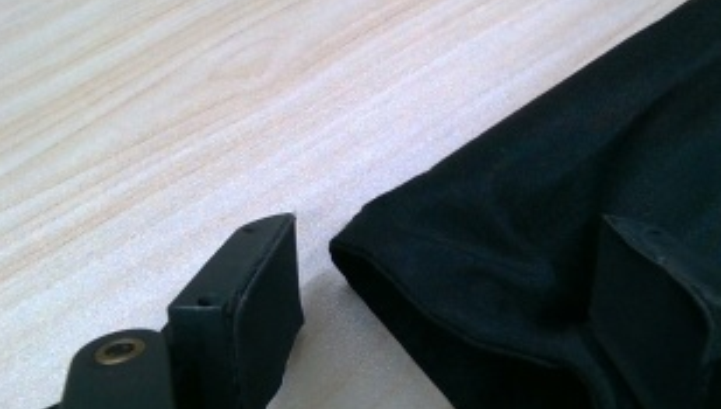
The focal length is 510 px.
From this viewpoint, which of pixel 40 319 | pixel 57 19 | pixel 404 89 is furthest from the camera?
pixel 57 19

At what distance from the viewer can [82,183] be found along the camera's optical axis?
13.0cm

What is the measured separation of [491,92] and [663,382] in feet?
0.277

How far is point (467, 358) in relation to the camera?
0.291 feet

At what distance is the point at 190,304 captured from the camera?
0.069 metres

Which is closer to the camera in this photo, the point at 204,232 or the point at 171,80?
the point at 204,232

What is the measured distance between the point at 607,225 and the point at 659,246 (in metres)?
0.010

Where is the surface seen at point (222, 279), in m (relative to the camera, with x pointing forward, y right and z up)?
(0.075, -0.020, -0.011)

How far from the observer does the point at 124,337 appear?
7.1 centimetres

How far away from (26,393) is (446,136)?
0.355 ft

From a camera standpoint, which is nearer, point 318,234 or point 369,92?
point 318,234

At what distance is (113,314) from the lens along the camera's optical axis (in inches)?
4.50

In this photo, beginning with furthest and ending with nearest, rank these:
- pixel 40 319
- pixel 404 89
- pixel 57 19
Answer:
pixel 57 19 > pixel 404 89 > pixel 40 319

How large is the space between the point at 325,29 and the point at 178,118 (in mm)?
47

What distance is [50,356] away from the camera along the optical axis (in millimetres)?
111

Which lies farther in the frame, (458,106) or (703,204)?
(458,106)

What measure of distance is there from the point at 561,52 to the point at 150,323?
0.124 meters

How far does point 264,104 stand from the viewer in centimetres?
13.7

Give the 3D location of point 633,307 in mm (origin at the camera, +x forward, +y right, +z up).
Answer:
(79, 45, -17)

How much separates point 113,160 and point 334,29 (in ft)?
0.225

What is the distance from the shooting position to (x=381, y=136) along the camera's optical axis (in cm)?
12.9

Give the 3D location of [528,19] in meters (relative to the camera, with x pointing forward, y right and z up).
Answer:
(0.144, 0.048, 0.053)

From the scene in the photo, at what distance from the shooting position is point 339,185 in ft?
0.408
